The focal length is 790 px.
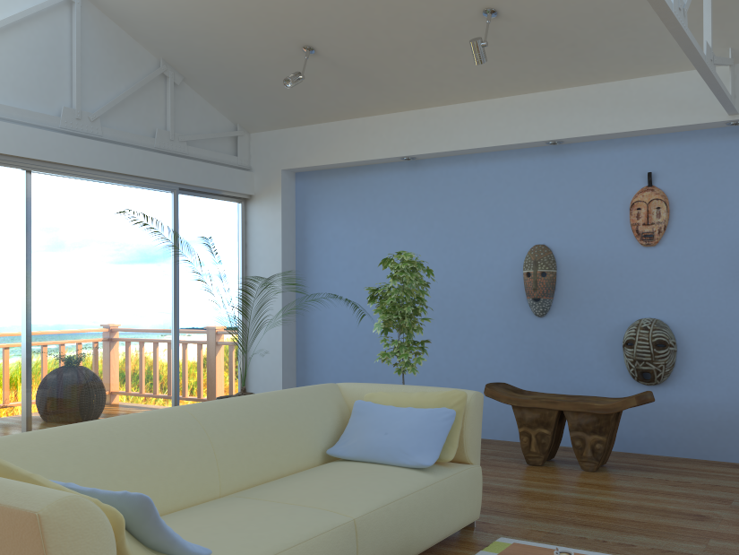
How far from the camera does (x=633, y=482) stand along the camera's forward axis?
4.62 metres

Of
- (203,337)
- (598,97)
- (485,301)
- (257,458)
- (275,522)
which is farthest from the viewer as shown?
(203,337)

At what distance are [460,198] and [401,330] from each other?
57.5 inches

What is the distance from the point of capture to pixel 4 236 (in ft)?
16.6

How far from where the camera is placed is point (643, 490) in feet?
14.5

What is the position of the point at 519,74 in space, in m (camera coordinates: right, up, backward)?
(1.04, 1.41, -5.55)

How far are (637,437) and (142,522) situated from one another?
4.25 m

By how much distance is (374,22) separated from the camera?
5.32 metres

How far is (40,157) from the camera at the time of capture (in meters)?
5.22

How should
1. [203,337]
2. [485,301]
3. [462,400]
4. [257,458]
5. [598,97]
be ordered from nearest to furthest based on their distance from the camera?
[257,458] → [462,400] → [598,97] → [485,301] → [203,337]

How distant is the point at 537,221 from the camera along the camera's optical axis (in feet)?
19.3

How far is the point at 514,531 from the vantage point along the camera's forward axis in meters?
3.68

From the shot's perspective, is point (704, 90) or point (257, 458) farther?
point (704, 90)

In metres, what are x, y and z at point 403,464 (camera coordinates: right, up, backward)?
(0.15, -0.80, -3.38)

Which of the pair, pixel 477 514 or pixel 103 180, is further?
pixel 103 180

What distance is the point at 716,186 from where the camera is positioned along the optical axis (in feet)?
17.2

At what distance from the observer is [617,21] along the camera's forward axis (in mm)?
4864

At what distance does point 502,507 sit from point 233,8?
146 inches

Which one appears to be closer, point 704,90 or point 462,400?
point 462,400

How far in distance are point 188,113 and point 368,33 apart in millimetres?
1853

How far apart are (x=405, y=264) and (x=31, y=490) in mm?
3344

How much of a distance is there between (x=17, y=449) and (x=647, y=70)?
4.45 m

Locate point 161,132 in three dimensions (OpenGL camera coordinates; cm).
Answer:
(-161, 113, -620)
